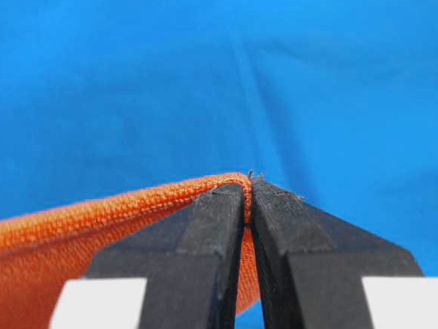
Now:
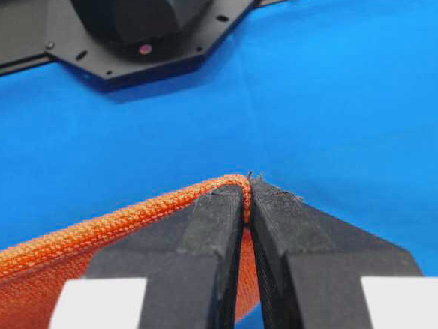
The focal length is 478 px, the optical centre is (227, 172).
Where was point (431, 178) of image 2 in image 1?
[369, 32]
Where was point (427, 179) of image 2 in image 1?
[366, 34]
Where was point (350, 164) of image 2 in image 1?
[305, 25]
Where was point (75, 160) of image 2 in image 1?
[75, 28]
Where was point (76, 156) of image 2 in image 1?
[76, 25]
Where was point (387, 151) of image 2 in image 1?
[336, 13]
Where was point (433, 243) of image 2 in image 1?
[367, 79]
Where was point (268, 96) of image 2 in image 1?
out of view
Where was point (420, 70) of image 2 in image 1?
out of view
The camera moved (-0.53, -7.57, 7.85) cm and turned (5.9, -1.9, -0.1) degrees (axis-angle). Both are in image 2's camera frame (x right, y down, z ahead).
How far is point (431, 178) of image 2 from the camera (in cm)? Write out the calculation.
Same point in image 1: (369, 32)
Lens distortion: small
With the camera's turn undone = (369, 32) rotated by (-5.9, 1.9, 0.1) degrees = (383, 83)
Parallax in y = 83 - 178 = -95 px
Pixels from centre = 83 - 172 = -89 px
Depth = (focal length · move down - pixels from centre · move ahead) / parallax = (478 · (-7.57) - (-89) · 7.85) / (-95) = (-3618.46 - (-698.65)) / (-95) = -2919.81 / (-95) = 30.7 cm
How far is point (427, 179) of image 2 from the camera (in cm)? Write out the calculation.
Same point in image 1: (366, 34)
Lens distortion: small
With the camera's turn undone = (366, 34) rotated by (-5.9, 1.9, 0.1) degrees = (380, 85)
Parallax in y = 85 - 179 = -94 px
Pixels from centre = 85 - 172 = -87 px
Depth = (focal length · move down - pixels from centre · move ahead) / parallax = (478 · (-7.57) - (-87) · 7.85) / (-94) = (-3618.46 - (-682.95)) / (-94) = -2935.51 / (-94) = 31.2 cm
